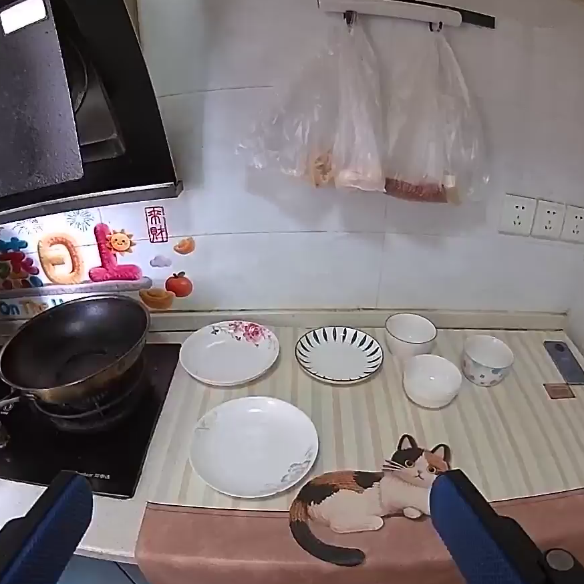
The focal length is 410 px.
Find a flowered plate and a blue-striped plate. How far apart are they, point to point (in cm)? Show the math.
Flowered plate: pixel (228, 353), depth ~ 85.0 cm
Blue-striped plate: pixel (339, 354), depth ~ 82.3 cm
Difference in the image plane ~ 22.8 cm
Depth difference = 85.0 - 82.3 = 2.7 cm
Straight-line distance = sqrt(difference in the image plane**2 + depth difference**2) = sqrt(22.8**2 + 2.7**2) = 23.0 cm
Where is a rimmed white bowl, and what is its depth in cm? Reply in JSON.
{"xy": [411, 334], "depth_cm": 82.8}
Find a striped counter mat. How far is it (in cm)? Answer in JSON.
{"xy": [524, 433], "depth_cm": 61.6}
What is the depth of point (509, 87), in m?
0.529
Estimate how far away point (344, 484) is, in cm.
58.0
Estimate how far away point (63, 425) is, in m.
0.678
